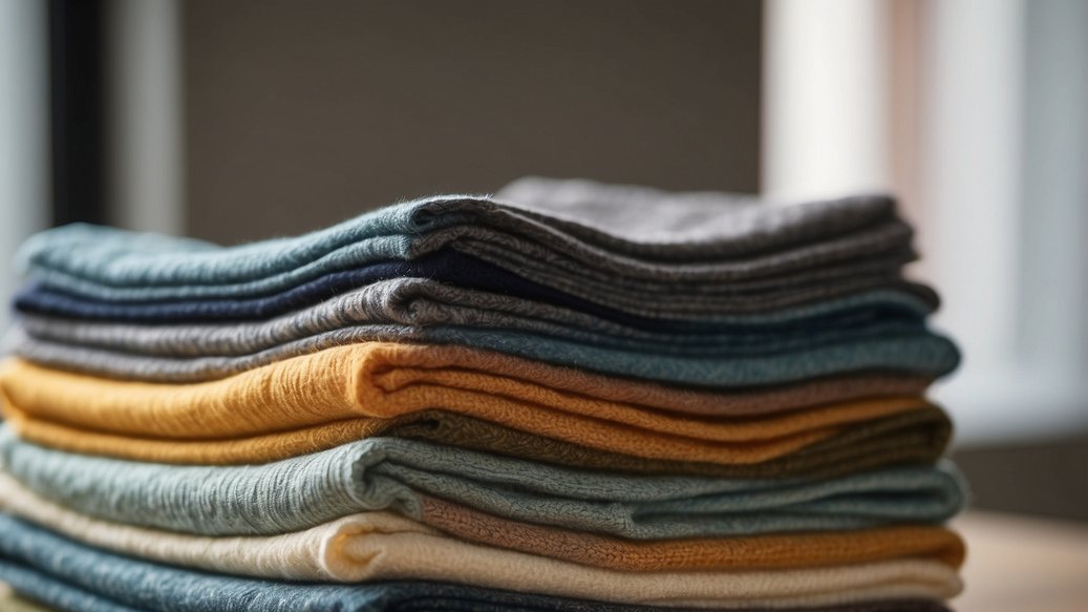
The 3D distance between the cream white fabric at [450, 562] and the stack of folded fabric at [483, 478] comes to 29 millimetres.
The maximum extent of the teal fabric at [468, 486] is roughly 313 millimetres.
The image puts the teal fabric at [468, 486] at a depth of 714 millimetres.
